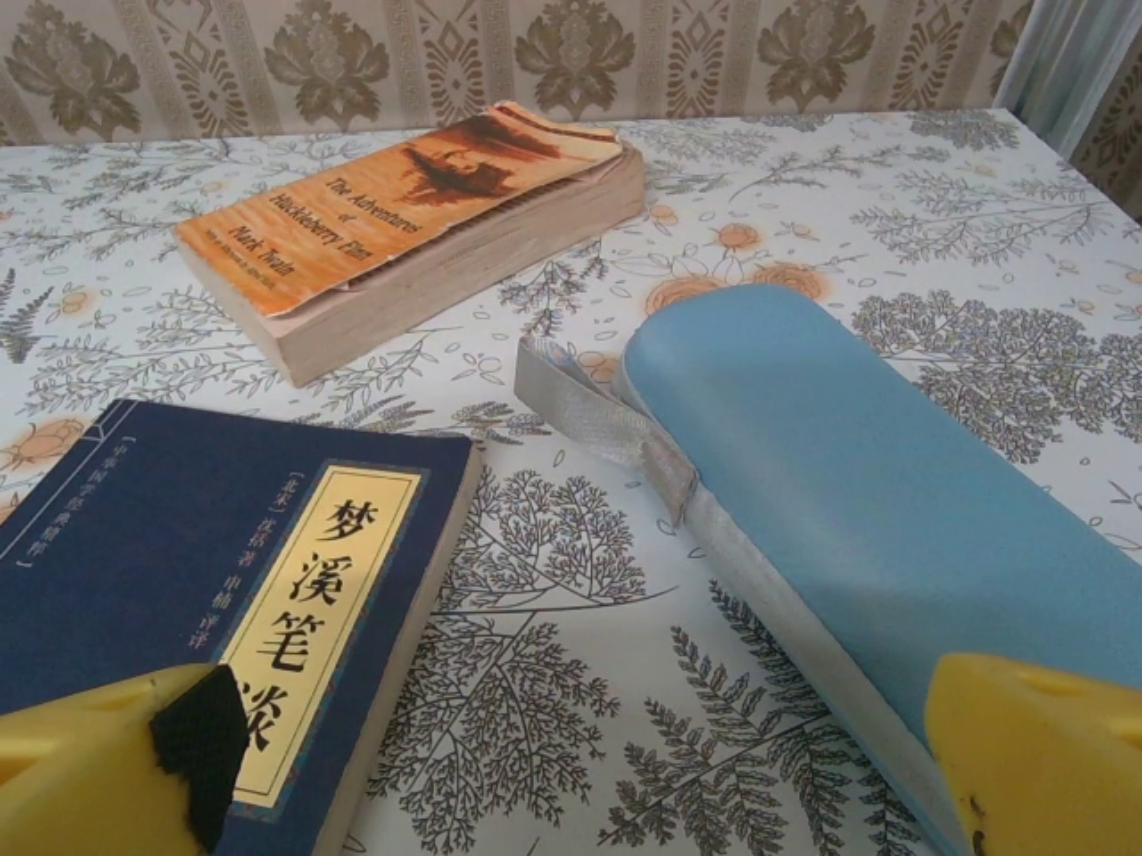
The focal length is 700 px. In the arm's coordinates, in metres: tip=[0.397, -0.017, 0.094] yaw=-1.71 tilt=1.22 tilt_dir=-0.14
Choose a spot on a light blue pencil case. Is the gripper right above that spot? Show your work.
Light blue pencil case: at (875, 482)
Spot straight below the gripper: (589, 848)
Offset right in the picture ≈ 0.071 m
Offset up in the picture ≈ 0.065 m
Picture right, in the arm's axes = (cos(yaw), sin(yaw)) = (cos(-1.71), sin(-1.71)) = (-0.139, -0.990)
Picture up, in the arm's axes = (-sin(yaw), cos(yaw)) = (0.990, -0.139)
Move = offset right × picture right + offset up × picture up = 0.071 × (-0.139, -0.990) + 0.065 × (0.990, -0.139) = (0.054, -0.079) m
Goal = tip + move = (0.397, -0.017) + (0.054, -0.079) = (0.451, -0.096) m
Distance to move = √(0.054² + (-0.079)²) = 0.096 m
Lined up (within 0.02 m)? 0.096 ≥ 0.02, so no
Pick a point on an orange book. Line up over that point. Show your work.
Orange book: at (411, 197)
Spot straight below the gripper: (589, 848)
Offset right in the picture ≈ -0.068 m
Offset up in the picture ≈ 0.234 m
Picture right, in the arm's axes = (cos(yaw), sin(yaw)) = (cos(-1.71), sin(-1.71)) = (-0.139, -0.990)
Picture up, in the arm's axes = (-sin(yaw), cos(yaw)) = (0.990, -0.139)
Move = offset right × picture right + offset up × picture up = -0.068 × (-0.139, -0.990) + 0.234 × (0.990, -0.139) = (0.241, 0.035) m
Goal = tip + move = (0.397, -0.017) + (0.241, 0.035) = (0.638, 0.018) m
Distance to move = √(0.241² + 0.035²) = 0.244 m
Lined up before moving (within 0.02 m)? 0.244 ≥ 0.02, so no
